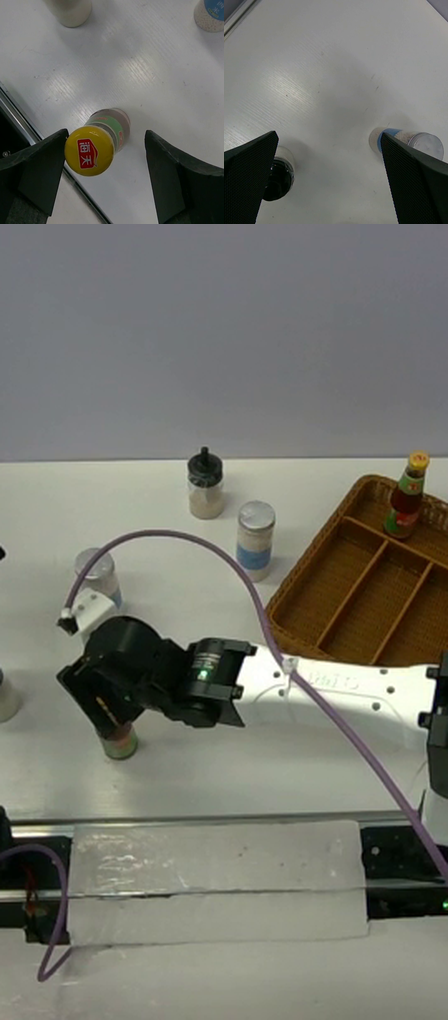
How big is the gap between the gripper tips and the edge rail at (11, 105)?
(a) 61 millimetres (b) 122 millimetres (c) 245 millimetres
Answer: c
